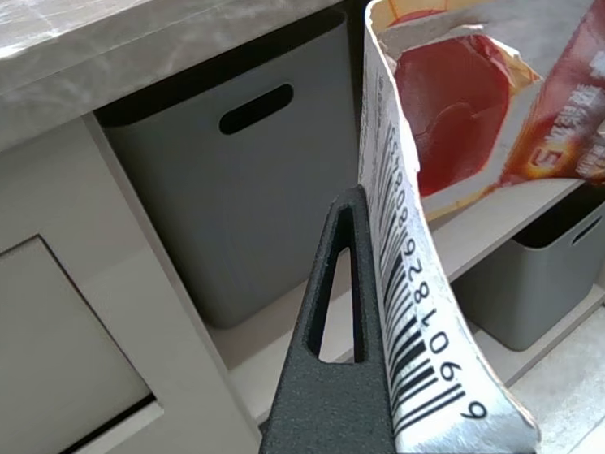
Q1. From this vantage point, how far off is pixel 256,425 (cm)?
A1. I'd estimate 55.3 centimeters.

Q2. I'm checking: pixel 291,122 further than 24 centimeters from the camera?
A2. Yep.

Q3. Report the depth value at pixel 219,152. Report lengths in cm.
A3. Roughly 48.6 centimeters from the viewpoint.

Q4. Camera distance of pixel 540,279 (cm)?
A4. Depth: 84.1 centimeters.

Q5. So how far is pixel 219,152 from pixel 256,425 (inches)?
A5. My estimate is 11.1 inches.

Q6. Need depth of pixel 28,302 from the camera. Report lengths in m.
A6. 0.332 meters from the camera.

